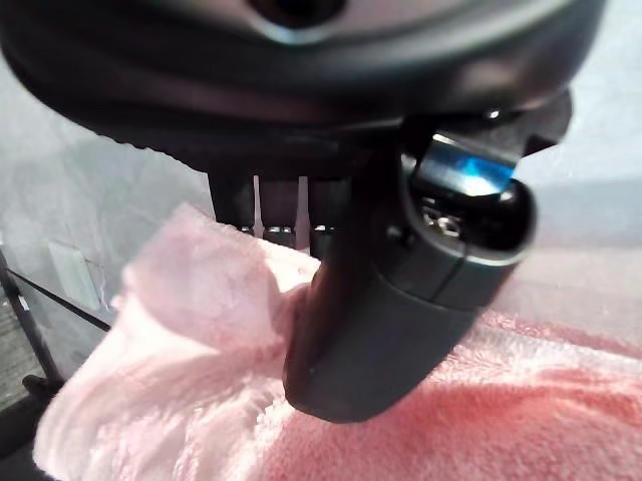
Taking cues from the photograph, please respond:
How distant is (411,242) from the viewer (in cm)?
5.1

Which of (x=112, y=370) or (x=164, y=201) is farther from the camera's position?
(x=164, y=201)

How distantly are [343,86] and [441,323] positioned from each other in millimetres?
45

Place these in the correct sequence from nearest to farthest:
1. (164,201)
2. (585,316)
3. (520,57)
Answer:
(520,57) → (585,316) → (164,201)

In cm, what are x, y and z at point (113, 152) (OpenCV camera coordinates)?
(-18.0, -8.5, 26.0)

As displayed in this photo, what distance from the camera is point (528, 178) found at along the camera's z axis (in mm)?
108

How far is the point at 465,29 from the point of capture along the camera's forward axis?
3.8 centimetres

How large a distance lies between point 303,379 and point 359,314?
0.03 meters

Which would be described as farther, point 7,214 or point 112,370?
point 7,214

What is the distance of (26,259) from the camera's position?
1.704ft

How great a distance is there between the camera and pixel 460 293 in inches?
2.08

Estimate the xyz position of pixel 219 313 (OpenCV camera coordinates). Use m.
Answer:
(-0.043, 0.026, 0.124)

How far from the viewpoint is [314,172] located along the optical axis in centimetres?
7.8

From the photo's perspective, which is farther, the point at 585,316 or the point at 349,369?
the point at 585,316

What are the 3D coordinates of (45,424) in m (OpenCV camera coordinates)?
(-0.110, 0.069, 0.118)

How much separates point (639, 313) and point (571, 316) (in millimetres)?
20

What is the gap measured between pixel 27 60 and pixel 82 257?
420 mm

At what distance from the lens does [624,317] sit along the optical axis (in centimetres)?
10.6

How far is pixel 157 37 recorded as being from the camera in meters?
0.04

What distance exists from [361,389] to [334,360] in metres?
0.01

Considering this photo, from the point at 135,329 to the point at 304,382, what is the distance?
9.1 centimetres

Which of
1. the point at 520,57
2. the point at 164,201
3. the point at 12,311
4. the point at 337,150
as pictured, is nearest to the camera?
the point at 520,57

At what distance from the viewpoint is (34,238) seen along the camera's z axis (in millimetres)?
454
